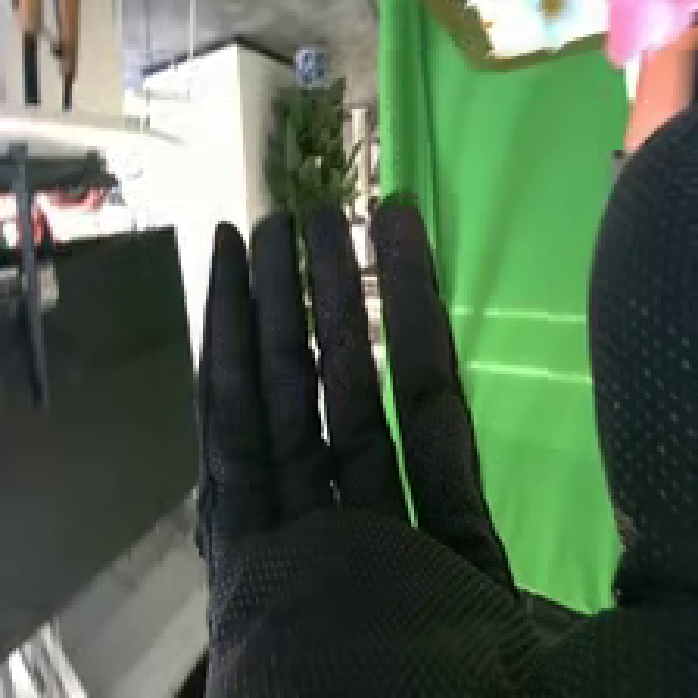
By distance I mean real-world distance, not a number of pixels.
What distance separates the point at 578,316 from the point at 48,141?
1320 millimetres

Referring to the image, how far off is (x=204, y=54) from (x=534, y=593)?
9.498ft

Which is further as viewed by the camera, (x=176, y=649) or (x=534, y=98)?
(x=176, y=649)

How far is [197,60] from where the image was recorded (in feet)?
8.994

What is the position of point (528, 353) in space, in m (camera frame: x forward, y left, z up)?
(1.189, -0.596, -0.013)

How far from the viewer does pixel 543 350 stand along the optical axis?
116.8 cm

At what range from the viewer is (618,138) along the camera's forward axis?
1036 mm

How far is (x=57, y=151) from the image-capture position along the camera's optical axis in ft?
1.868

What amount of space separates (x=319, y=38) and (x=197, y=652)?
7.757ft

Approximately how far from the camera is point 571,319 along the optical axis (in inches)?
44.24

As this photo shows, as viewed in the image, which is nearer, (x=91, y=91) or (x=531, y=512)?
(x=531, y=512)

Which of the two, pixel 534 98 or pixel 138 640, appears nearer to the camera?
pixel 534 98

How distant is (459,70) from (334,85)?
177.2 centimetres

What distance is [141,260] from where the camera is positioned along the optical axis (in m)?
0.768

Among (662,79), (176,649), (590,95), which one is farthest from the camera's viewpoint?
(176,649)

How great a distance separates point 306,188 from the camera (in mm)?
2850

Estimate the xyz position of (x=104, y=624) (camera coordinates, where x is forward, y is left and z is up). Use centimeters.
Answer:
(235.8, 167.7, -105.8)

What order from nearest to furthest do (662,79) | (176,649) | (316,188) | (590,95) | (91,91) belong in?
(662,79), (590,95), (91,91), (176,649), (316,188)

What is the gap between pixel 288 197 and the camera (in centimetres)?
291.8

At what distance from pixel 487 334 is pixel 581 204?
0.359 meters

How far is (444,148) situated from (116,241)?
3.421 ft

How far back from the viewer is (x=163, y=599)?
8.108 feet

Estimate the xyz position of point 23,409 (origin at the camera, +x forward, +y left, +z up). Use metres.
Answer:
(0.598, 0.563, -0.061)
